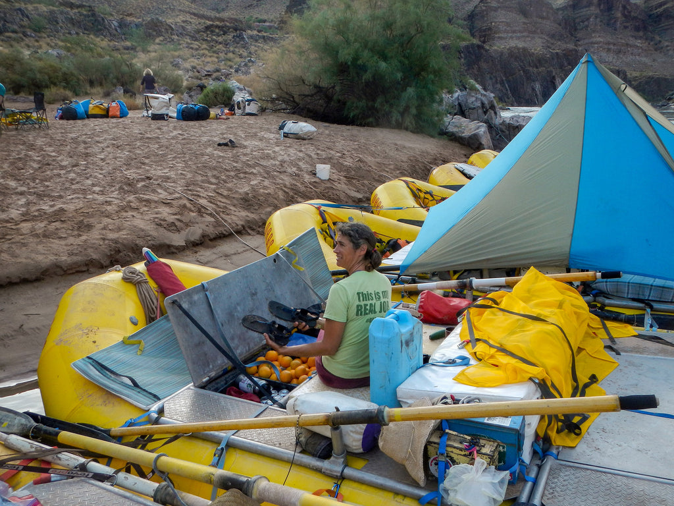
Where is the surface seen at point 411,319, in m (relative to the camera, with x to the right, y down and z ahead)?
(0.39, 0.35, 2.85)

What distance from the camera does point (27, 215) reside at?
311 inches

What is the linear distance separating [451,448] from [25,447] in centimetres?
244

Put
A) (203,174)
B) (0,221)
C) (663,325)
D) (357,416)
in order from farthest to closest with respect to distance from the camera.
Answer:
1. (203,174)
2. (0,221)
3. (663,325)
4. (357,416)

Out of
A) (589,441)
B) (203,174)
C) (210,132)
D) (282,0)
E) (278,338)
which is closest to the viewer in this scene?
(589,441)

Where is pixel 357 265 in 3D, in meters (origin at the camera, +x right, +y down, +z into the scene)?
(0.12, 0.07, 3.14)

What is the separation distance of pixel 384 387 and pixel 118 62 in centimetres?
2457

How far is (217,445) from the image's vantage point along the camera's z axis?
3.04m

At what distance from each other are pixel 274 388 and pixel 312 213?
3.59 meters

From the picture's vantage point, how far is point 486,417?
2148 mm

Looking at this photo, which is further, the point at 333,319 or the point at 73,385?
the point at 73,385

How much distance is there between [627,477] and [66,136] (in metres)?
12.7

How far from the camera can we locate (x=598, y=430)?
2.88m

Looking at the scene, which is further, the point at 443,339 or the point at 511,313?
the point at 443,339

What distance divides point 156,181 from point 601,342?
8.05 meters

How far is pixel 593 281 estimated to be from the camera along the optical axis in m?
4.71

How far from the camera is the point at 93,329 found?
4254 mm

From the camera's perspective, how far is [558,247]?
4.80 meters

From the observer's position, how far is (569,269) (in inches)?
198

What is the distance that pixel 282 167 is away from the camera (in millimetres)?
11578

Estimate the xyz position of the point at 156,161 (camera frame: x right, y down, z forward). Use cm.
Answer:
(-357, -181, 1077)

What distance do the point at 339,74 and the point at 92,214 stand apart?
12072 millimetres
